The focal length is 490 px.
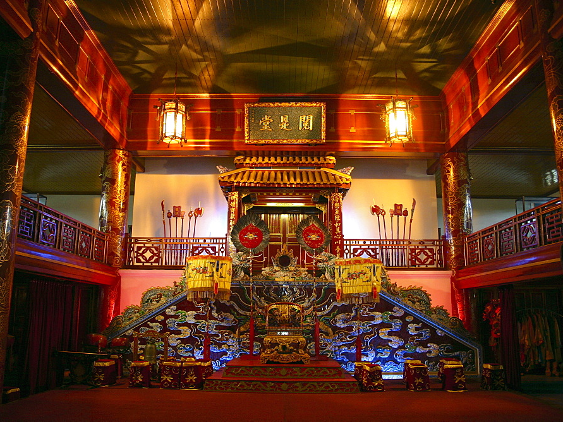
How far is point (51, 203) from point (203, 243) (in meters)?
7.27

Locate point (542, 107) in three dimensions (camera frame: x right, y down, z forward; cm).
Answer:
(473, -187, 884)

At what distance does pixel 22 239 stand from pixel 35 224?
0.58 metres

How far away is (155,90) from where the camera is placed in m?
10.3

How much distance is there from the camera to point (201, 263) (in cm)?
724

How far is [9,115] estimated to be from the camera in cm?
571

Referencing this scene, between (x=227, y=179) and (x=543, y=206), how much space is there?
5.96 m

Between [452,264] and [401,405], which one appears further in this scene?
[452,264]

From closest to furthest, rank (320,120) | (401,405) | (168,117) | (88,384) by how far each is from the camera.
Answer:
1. (401,405)
2. (88,384)
3. (168,117)
4. (320,120)

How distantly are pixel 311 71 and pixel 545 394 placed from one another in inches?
267

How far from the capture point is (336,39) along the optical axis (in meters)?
8.39

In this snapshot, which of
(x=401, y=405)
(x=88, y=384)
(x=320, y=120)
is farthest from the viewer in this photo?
(x=320, y=120)

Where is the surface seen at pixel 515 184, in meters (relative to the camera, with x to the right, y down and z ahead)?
(6.59, -0.74, 13.75)

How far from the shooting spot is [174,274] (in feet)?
32.4

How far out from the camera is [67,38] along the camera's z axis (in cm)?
741

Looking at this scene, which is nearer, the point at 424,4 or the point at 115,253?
the point at 424,4

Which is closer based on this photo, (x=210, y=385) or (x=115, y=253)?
(x=210, y=385)

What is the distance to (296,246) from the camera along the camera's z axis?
10.8 metres

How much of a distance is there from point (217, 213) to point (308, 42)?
4754 millimetres

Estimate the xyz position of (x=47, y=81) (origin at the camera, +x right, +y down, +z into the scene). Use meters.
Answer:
(-3.48, -1.93, 7.23)

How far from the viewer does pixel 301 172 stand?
10.6 metres

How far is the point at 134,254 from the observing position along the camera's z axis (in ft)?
32.7

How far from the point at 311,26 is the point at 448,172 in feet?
13.9
